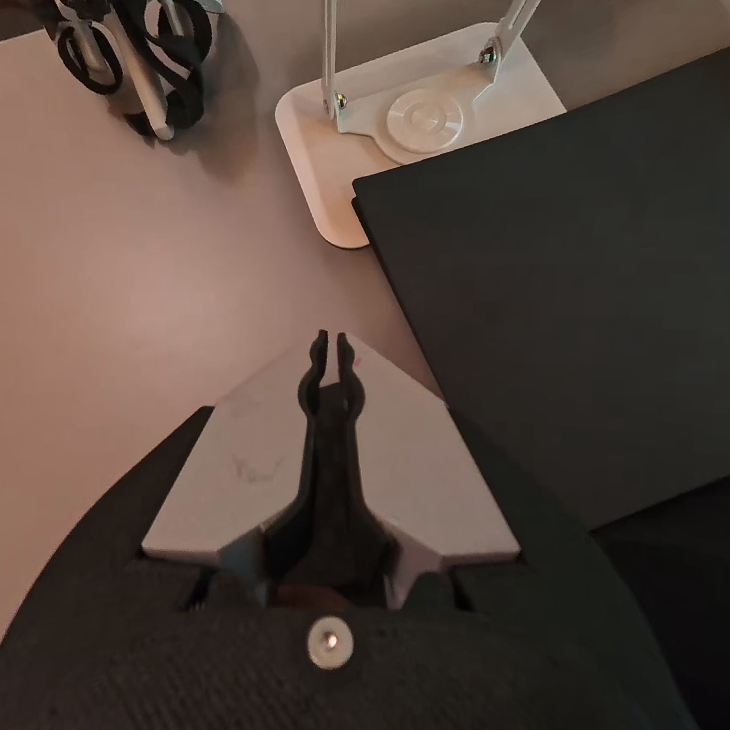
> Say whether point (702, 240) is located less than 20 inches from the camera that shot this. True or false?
True.
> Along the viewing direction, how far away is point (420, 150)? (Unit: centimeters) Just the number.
32.2
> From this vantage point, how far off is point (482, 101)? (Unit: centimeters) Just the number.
34.2
